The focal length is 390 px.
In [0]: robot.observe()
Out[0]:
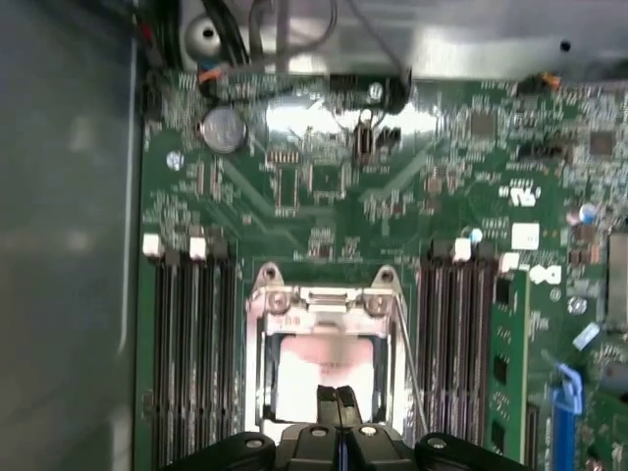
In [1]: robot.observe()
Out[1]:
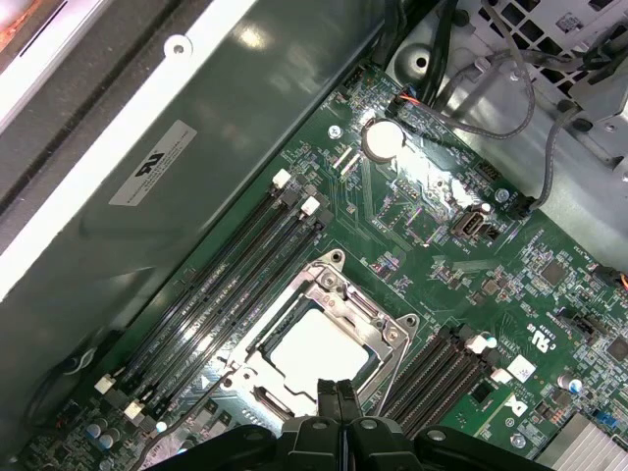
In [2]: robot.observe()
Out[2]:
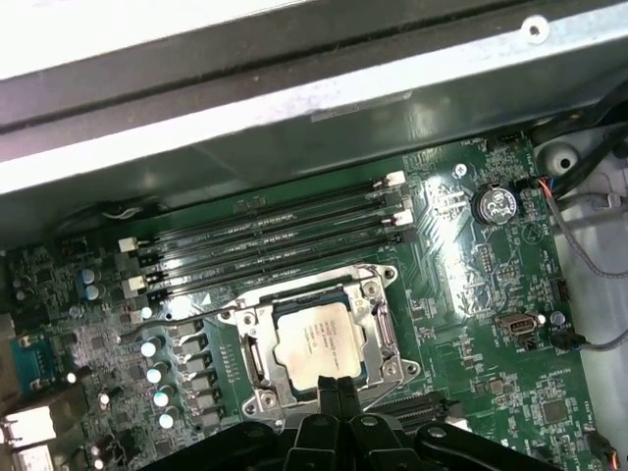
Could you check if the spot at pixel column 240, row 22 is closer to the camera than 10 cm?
Yes
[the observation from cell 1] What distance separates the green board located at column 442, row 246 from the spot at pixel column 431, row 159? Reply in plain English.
I get 5.0 cm.
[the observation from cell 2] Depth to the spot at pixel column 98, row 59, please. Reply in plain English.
Roughly 6.5 cm.
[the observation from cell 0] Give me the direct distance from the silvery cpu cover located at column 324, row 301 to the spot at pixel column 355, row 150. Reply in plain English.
~7.2 cm
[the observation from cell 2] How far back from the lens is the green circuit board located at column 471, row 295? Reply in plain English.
21.8 cm, roughly.
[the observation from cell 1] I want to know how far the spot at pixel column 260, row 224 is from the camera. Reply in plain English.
Roughly 21.6 cm.
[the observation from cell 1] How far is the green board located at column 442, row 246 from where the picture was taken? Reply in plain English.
Depth: 21.9 cm.
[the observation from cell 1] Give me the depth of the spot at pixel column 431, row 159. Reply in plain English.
That's 21.8 cm.
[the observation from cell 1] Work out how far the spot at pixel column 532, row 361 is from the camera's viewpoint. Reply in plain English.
The depth is 22.0 cm.
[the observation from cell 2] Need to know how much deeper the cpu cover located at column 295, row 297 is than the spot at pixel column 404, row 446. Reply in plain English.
Something like 11.4 cm.
